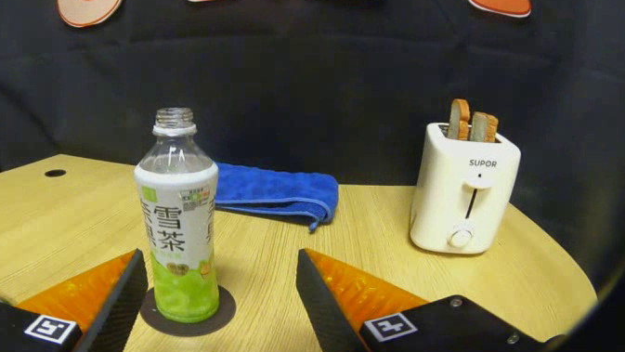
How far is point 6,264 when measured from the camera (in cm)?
21.4

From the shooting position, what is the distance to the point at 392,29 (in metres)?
0.430

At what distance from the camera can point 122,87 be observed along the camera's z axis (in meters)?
0.509

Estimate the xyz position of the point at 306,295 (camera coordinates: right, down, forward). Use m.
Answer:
(0.002, 0.066, 0.137)

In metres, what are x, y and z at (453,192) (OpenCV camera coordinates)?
(0.175, 0.029, 0.336)

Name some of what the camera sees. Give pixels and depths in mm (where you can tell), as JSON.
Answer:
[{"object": "folded blue towel", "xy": [277, 193], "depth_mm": 482}, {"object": "dark round coaster", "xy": [220, 317], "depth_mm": 254}, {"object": "uncapped water bottle", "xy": [176, 222]}, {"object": "white toaster", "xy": [462, 189], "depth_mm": 328}]

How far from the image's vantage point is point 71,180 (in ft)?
1.590

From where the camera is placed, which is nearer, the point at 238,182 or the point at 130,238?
the point at 130,238

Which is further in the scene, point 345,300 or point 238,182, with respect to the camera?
point 238,182

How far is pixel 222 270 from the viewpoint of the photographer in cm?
32.7

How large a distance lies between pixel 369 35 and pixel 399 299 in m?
0.456

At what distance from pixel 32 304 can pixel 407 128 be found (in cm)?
54.4

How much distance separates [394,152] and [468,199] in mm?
235

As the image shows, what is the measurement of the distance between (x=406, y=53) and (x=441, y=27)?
0.088 metres

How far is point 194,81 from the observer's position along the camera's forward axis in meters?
0.496

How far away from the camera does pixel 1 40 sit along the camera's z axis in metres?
0.425

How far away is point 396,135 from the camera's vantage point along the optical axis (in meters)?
0.524
